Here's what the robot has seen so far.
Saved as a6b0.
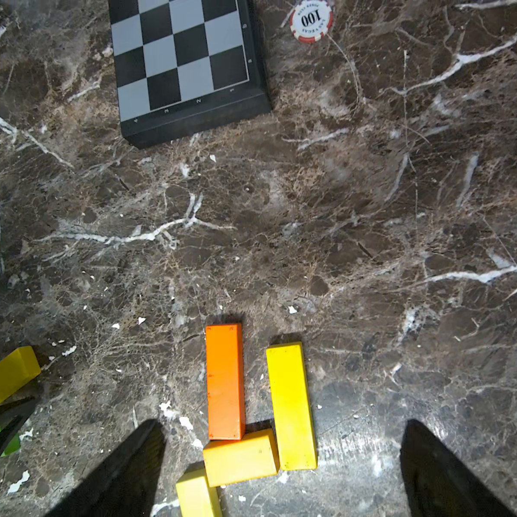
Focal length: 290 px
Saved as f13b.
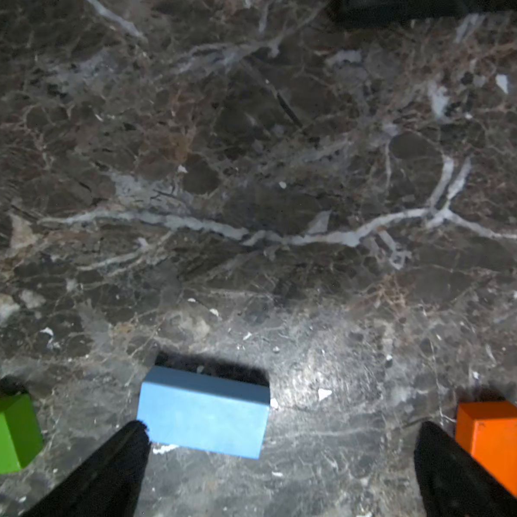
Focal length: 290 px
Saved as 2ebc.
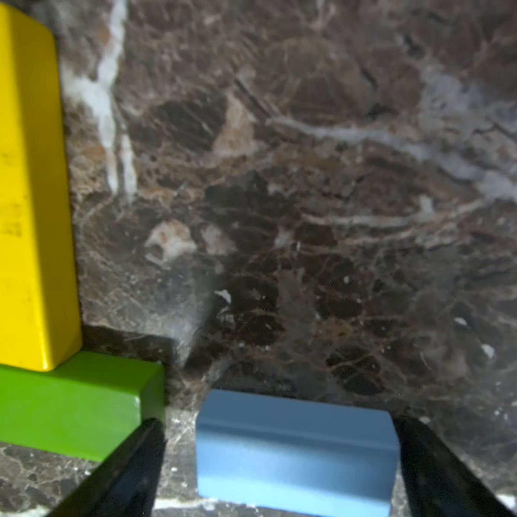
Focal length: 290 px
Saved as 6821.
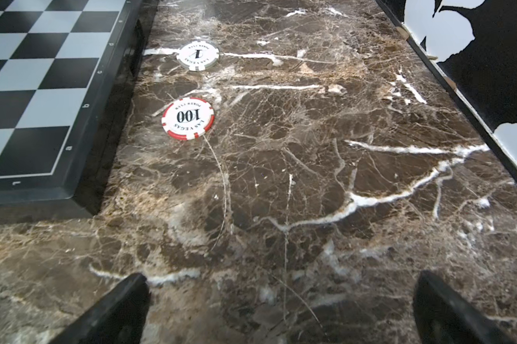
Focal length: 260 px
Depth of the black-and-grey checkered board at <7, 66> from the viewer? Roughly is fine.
18 centimetres
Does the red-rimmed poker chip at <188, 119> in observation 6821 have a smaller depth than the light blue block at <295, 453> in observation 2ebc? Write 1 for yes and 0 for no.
0
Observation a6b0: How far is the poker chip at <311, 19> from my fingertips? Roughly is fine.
33 centimetres
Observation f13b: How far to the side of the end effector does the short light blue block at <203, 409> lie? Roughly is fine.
left: 4 centimetres
